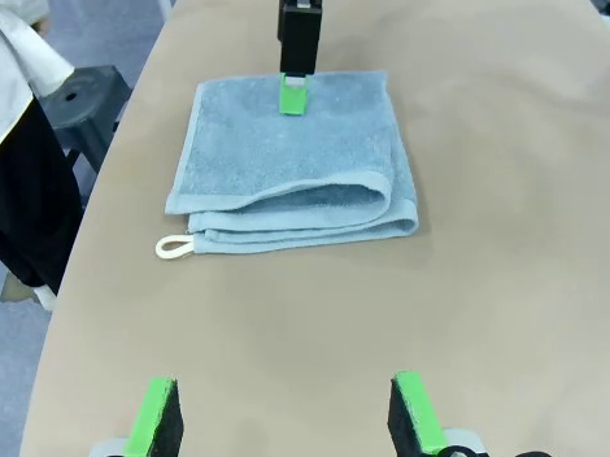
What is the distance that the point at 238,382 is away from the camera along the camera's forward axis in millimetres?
299

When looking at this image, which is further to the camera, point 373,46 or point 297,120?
point 373,46

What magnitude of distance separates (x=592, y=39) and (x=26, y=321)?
159.3 cm

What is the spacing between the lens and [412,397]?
4.66 inches

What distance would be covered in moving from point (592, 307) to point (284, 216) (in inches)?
9.85

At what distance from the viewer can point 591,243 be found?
339mm

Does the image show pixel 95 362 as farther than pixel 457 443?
Yes

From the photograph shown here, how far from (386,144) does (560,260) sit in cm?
17.3

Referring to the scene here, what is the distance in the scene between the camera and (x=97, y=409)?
0.29m

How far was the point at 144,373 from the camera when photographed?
0.31m

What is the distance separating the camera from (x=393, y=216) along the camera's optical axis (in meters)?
0.35

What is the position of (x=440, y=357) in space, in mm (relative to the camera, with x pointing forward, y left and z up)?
(299, -92, -85)

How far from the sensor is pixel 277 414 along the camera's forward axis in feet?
0.94

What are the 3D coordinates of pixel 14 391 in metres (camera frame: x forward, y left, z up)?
(1.179, 0.881, -0.481)

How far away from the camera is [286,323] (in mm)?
321

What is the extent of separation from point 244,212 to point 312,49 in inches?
5.45

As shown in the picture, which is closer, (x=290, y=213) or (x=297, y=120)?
(x=290, y=213)

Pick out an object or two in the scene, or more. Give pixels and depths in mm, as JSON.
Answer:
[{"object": "folded grey-blue towel", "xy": [287, 168], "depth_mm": 392}]
